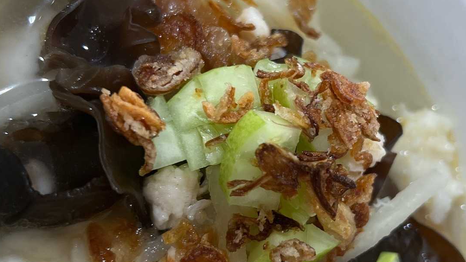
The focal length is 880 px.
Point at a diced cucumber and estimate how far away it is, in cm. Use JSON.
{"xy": [246, 150], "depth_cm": 15.1}
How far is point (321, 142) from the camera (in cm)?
16.0
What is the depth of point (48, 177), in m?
0.158
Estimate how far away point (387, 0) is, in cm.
19.9
